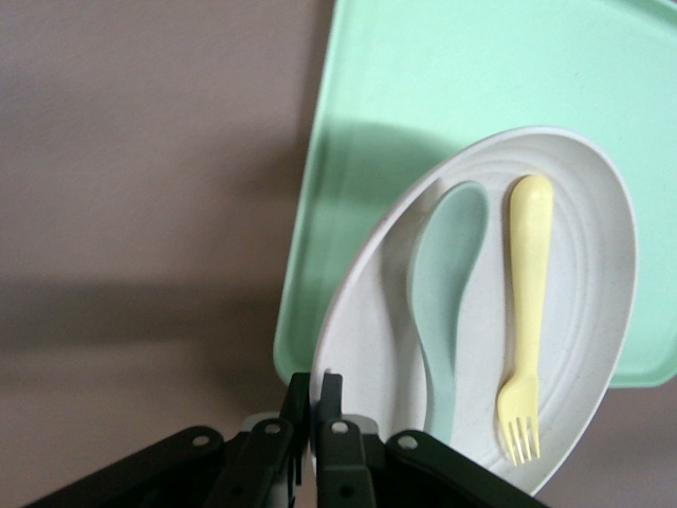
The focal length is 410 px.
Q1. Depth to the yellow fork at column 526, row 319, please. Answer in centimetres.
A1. 18.9 cm.

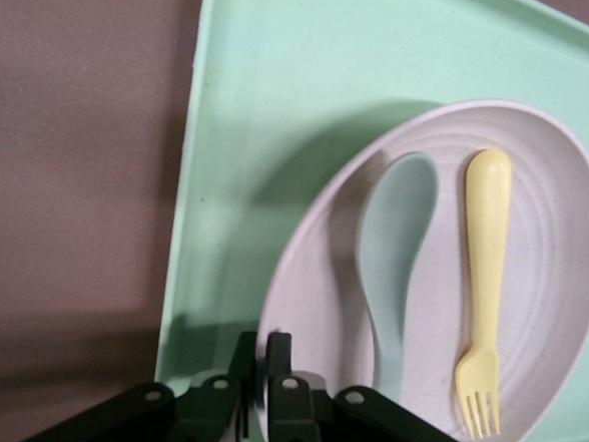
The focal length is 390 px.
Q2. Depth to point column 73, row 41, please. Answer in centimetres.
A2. 11.8 cm.

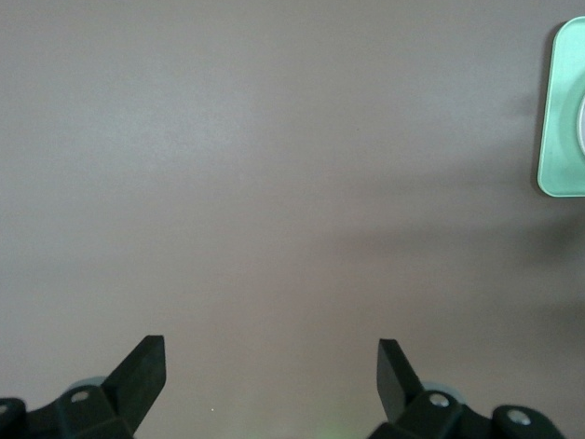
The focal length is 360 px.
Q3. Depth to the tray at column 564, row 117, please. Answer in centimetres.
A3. 56.2 cm.

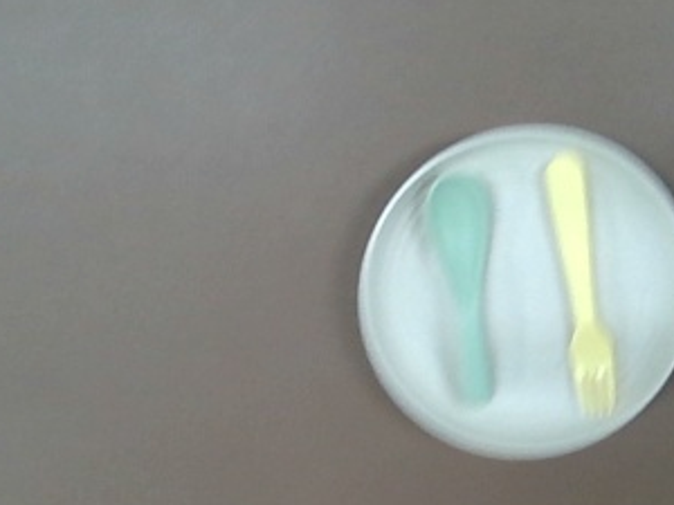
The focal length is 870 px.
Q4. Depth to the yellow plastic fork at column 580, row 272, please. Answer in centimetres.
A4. 52.3 cm.

